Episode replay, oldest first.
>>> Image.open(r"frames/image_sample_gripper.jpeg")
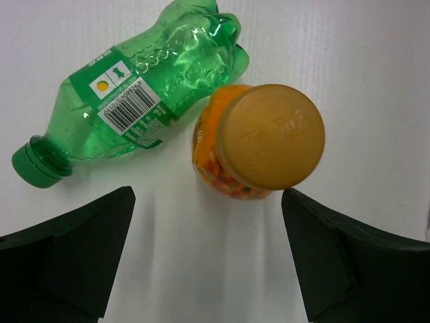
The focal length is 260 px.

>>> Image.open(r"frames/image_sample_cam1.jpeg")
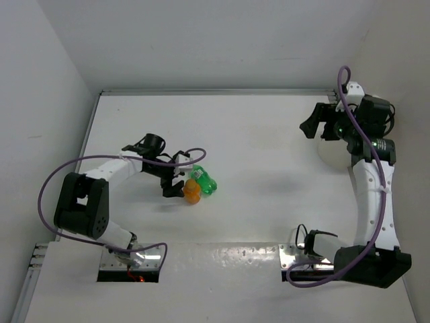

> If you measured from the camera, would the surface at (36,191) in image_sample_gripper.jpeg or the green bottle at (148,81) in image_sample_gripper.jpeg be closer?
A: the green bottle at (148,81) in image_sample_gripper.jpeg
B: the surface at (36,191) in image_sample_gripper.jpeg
A
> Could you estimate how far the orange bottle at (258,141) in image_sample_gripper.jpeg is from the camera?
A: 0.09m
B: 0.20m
A
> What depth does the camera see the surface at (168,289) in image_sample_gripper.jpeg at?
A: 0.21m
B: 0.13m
A
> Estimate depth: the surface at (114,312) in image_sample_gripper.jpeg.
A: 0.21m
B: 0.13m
A
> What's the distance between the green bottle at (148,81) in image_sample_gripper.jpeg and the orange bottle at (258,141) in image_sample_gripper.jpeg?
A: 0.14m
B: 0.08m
B
